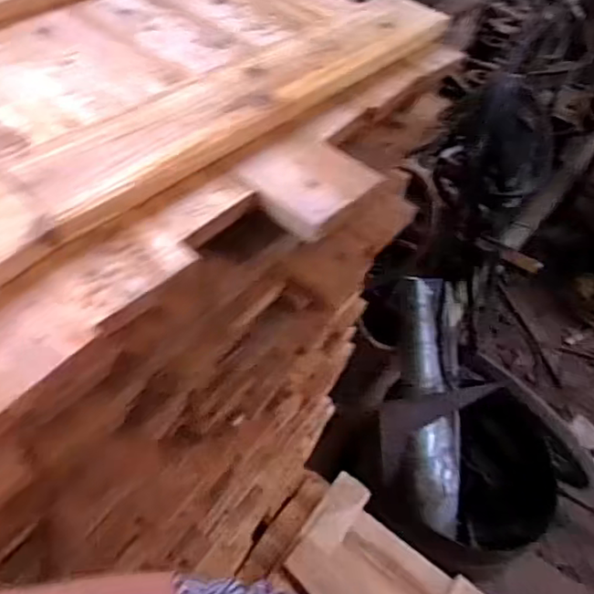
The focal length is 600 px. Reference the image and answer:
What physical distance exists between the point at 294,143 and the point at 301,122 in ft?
0.10

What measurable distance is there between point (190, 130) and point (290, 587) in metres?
1.08

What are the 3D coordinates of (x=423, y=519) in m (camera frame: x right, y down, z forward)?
(0.393, 0.687, 2.038)

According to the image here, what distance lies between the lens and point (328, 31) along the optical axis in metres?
0.58

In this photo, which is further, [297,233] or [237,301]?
[237,301]

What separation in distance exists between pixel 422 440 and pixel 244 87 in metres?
1.66

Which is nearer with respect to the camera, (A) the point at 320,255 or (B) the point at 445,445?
(A) the point at 320,255

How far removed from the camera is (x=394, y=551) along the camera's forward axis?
4.169ft

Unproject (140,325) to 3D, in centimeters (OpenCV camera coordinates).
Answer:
(-10.0, 1.7, 38.1)

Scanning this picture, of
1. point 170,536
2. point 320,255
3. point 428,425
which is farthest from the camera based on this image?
point 428,425

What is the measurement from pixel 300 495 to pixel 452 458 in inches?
29.96

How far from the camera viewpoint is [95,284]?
356 millimetres

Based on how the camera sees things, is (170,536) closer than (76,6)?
No

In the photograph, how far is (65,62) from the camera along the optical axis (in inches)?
19.69

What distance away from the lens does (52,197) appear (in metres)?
0.37

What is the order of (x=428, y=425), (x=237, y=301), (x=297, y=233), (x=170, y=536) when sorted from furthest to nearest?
(x=428, y=425) → (x=170, y=536) → (x=237, y=301) → (x=297, y=233)

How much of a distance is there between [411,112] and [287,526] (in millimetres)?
1010

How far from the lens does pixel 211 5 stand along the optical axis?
2.016 ft

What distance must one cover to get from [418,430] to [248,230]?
162.7 cm

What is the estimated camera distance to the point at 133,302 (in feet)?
1.16

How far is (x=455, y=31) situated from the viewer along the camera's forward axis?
2140 millimetres

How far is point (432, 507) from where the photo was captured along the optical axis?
2022mm

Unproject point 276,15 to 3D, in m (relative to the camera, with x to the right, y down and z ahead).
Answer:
(-0.021, -0.307, 0.613)
